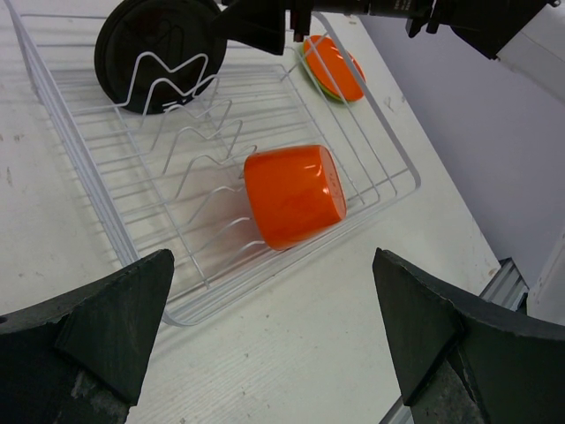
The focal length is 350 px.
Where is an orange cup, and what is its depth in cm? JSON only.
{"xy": [295, 193], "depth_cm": 33.4}
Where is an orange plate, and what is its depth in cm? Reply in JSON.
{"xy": [330, 55], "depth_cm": 68.9}
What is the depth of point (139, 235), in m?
0.35
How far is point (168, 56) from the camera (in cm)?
36.6
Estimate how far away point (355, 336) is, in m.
0.47
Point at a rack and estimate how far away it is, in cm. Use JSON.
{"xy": [160, 176], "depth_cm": 39.0}
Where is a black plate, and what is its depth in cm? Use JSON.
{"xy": [171, 28], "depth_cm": 34.4}
